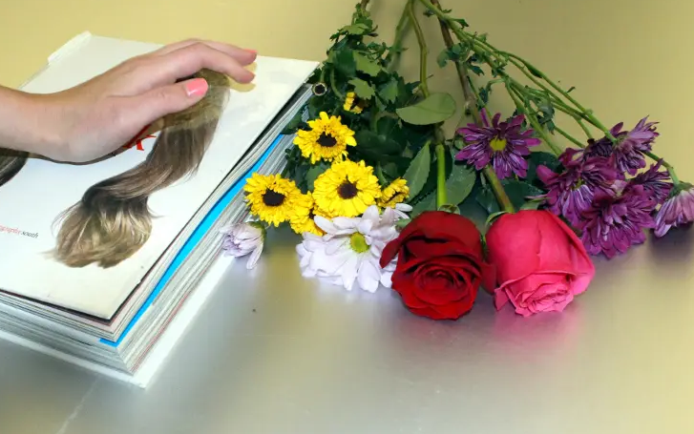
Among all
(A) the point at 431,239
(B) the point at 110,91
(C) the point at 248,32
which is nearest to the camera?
(A) the point at 431,239

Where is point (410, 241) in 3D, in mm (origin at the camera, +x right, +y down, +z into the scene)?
(52, 20, 538)

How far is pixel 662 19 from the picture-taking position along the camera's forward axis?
2.74 ft

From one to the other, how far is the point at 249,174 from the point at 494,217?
0.80 ft

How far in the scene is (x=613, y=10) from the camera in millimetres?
861

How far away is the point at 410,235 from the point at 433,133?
0.18m

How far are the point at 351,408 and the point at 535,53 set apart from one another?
0.51 meters

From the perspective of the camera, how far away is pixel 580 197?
1.89 ft

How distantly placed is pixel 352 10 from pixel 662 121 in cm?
42

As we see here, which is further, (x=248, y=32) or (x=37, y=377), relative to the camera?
(x=248, y=32)

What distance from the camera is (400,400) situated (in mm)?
539

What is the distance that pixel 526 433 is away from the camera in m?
0.51

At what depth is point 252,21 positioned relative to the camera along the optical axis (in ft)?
3.02

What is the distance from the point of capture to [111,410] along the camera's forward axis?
1.81 ft

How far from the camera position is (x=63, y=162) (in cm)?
66

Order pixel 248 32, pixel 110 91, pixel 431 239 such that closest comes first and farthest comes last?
pixel 431 239 < pixel 110 91 < pixel 248 32

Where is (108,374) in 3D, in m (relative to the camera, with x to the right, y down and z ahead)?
(-0.22, 0.14, 0.58)

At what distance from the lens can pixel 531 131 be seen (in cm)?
61

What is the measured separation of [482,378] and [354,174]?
0.70ft

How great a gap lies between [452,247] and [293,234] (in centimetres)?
22

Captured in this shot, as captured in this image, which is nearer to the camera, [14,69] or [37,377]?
[37,377]

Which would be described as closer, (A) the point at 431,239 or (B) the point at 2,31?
(A) the point at 431,239

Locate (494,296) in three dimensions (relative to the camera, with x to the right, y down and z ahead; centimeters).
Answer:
(13, 7, 57)
